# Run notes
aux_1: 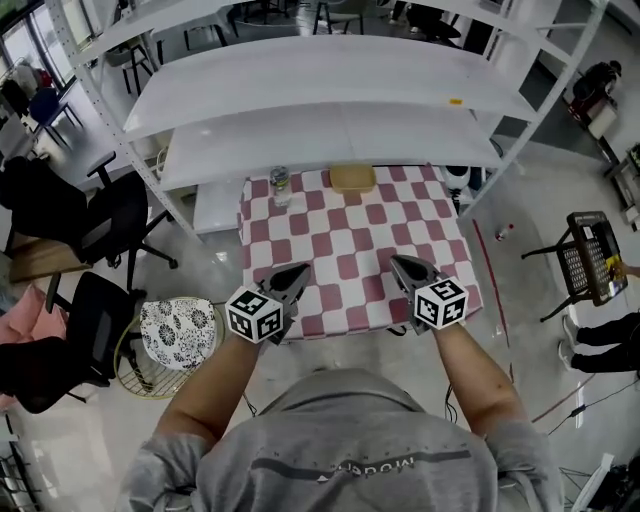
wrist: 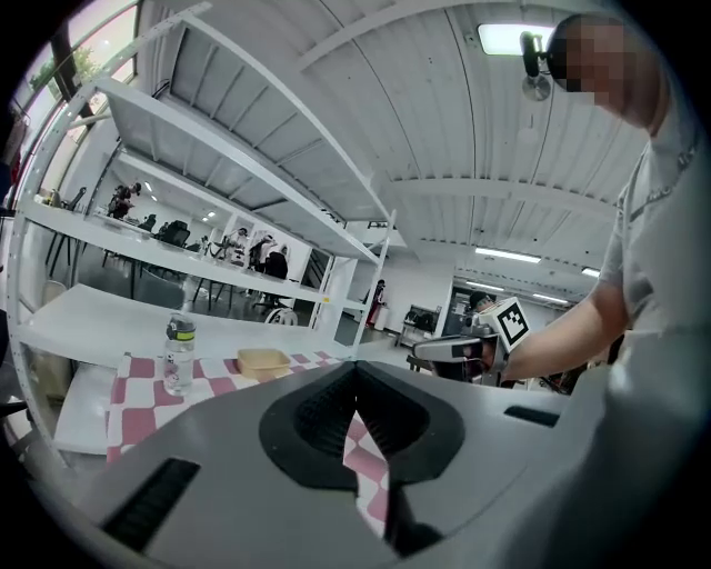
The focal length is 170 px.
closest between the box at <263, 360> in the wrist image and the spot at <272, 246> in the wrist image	the box at <263, 360> in the wrist image
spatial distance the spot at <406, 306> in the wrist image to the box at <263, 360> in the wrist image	467 cm
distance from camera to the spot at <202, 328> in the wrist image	73 cm
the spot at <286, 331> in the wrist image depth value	135 cm
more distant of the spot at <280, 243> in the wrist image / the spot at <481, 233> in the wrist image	the spot at <280, 243> in the wrist image
